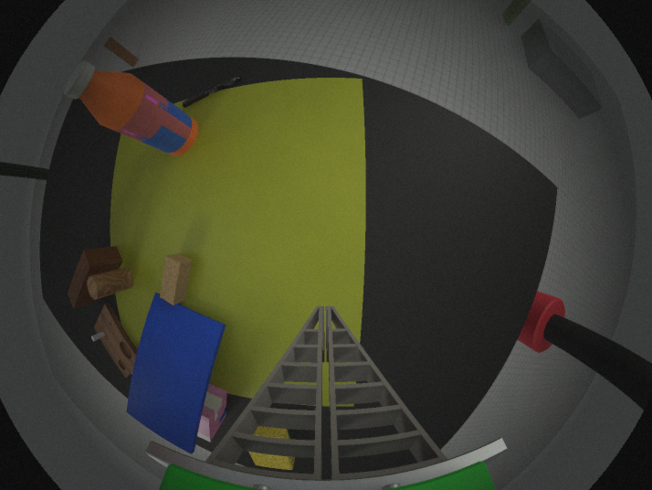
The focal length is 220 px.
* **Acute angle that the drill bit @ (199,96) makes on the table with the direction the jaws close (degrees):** 14
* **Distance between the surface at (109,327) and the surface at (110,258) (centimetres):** 14.0
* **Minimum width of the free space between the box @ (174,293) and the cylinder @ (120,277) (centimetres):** 8.1
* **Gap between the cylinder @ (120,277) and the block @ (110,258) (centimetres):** 1.0
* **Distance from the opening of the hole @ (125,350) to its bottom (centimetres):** 0.8
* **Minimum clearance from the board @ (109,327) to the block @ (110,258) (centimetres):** 2.0
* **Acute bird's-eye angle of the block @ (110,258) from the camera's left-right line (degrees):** 36
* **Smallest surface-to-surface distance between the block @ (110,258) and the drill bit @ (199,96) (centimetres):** 22.5
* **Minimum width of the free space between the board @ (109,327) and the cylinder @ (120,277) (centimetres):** 7.4
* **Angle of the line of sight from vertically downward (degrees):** 4
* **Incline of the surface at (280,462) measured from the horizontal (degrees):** 0
